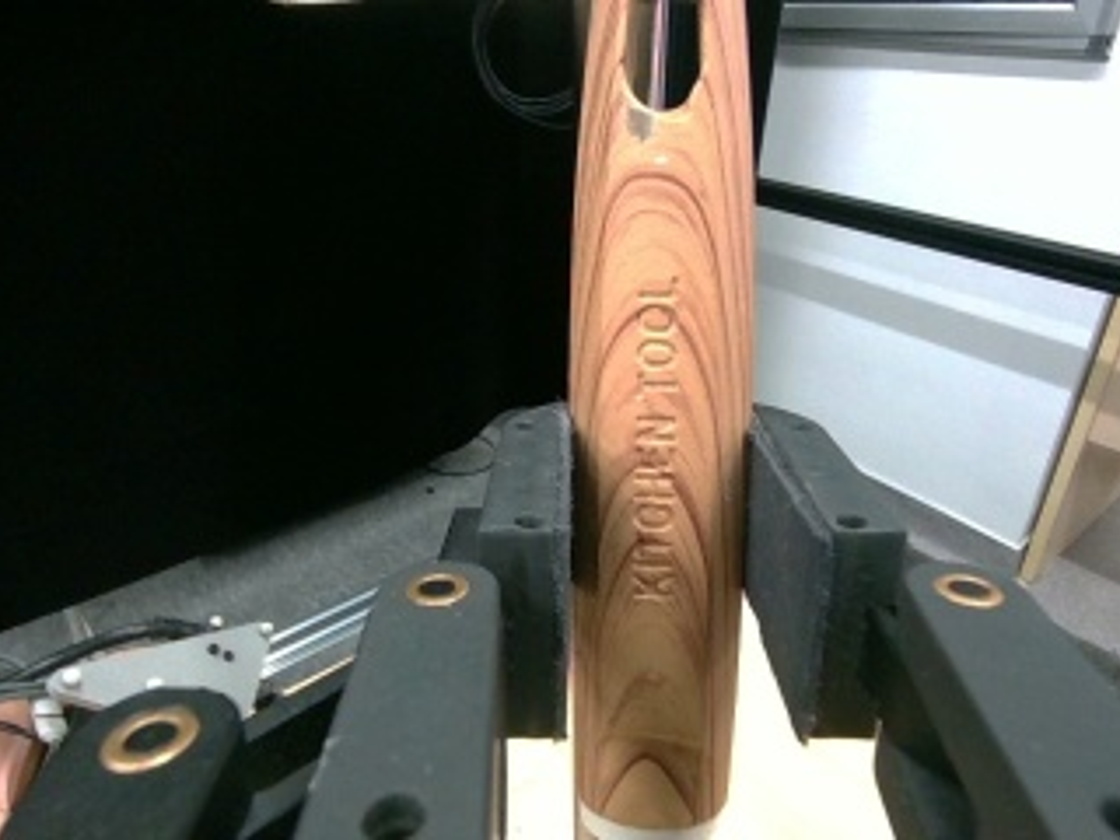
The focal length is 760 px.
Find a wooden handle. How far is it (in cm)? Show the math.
Pixel: (659, 260)
Edge pixels: (575, 420), (747, 420)
Size in the image = 747 - 575 = 172 px
Physical size ~ 2.2 cm
Depth = focal length * physical size / size in the image = 760 * 2.2 / 172 = 9.7 cm
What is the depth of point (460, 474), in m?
1.82
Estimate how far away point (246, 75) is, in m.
1.10
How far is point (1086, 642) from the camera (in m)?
1.31
